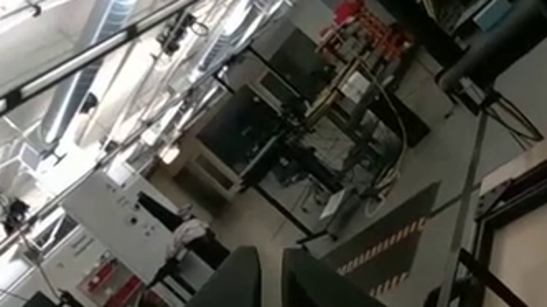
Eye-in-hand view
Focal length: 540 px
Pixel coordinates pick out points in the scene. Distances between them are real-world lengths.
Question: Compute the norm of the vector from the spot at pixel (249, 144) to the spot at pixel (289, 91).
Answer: That's roughly 59 centimetres.

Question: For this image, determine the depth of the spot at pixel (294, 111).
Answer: I'd say 461 centimetres.

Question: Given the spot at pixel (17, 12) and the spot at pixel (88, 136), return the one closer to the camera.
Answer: The spot at pixel (17, 12) is in front.

